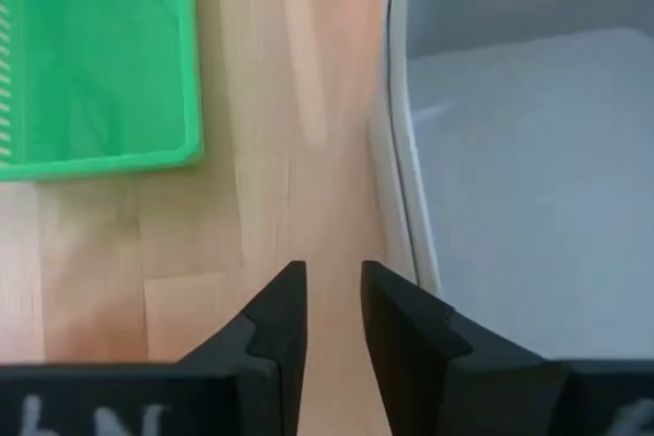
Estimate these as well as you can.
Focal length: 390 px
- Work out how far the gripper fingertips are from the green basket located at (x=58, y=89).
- I estimate 0.174 m.
